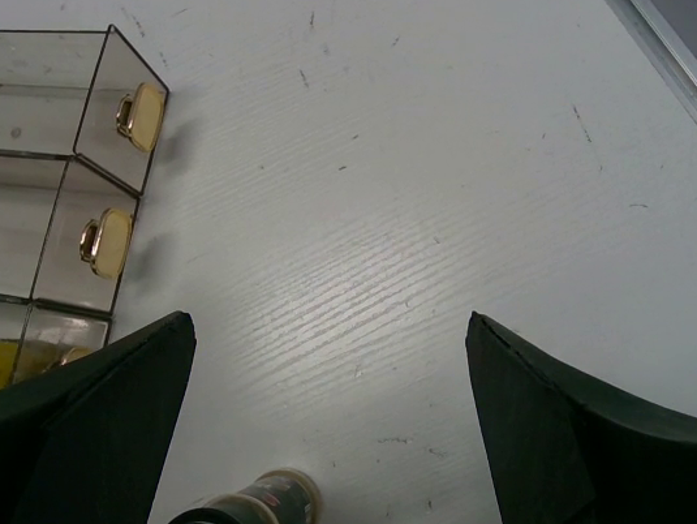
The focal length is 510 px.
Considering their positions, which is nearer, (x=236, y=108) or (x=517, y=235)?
(x=517, y=235)

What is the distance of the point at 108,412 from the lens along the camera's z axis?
9.6 centimetres

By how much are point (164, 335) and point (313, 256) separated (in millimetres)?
182

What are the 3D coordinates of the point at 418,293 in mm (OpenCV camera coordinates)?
(40, 18, 289)

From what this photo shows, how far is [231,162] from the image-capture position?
328 millimetres

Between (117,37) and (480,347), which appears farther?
(117,37)

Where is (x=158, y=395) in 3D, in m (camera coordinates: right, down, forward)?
(-0.045, 0.032, 0.121)

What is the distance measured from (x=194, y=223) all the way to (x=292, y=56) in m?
0.128

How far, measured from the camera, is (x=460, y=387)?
27.3 cm

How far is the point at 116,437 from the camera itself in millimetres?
99

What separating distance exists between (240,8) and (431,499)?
33.5 cm

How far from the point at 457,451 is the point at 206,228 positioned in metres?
0.197

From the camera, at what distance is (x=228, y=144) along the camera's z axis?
13.03 inches

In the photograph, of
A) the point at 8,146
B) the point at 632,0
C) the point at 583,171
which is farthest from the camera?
the point at 8,146

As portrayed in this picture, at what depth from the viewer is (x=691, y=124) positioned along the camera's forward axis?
0.285m

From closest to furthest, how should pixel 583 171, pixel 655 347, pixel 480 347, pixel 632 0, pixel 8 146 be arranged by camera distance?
pixel 480 347, pixel 655 347, pixel 583 171, pixel 632 0, pixel 8 146

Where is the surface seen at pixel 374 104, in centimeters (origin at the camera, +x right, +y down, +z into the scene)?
(1.6, -9.8, 32.1)

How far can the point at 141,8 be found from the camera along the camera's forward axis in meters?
0.369

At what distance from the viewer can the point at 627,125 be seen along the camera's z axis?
0.955 feet

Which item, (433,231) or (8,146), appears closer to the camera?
(433,231)

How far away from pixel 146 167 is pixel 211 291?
95mm

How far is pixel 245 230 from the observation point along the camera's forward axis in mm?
315

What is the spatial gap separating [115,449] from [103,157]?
0.233m
